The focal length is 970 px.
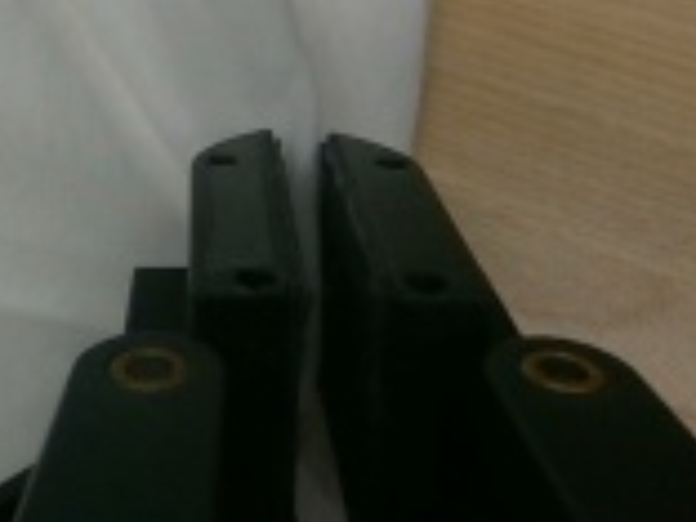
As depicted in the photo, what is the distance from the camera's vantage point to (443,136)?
127 mm

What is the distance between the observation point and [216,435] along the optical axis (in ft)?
0.212

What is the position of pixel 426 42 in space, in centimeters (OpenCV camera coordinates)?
(1.0, -2.8, 12.6)

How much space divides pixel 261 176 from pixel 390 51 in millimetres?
36

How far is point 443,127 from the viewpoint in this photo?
0.127m

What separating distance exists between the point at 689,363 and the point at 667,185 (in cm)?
2.3

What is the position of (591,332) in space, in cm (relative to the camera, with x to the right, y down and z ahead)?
(2.8, 0.8, 12.3)

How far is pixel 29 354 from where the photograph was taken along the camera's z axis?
0.096 meters

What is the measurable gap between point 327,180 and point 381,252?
0.016 meters

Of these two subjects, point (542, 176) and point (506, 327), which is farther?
point (542, 176)

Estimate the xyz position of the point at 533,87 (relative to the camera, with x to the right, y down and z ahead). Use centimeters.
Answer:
(2.4, -2.3, 13.3)

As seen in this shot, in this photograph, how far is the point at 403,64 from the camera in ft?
0.395

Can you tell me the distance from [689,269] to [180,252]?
2.54 inches

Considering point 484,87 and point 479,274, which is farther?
point 484,87

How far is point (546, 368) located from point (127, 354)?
3.1 centimetres

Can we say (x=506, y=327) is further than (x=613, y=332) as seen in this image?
No

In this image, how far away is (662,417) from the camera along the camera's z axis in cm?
7.1

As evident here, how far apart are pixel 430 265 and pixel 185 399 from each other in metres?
0.023

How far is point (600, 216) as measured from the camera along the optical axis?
0.420ft

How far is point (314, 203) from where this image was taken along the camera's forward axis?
0.102m

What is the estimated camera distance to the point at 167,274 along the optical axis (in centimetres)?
8.8
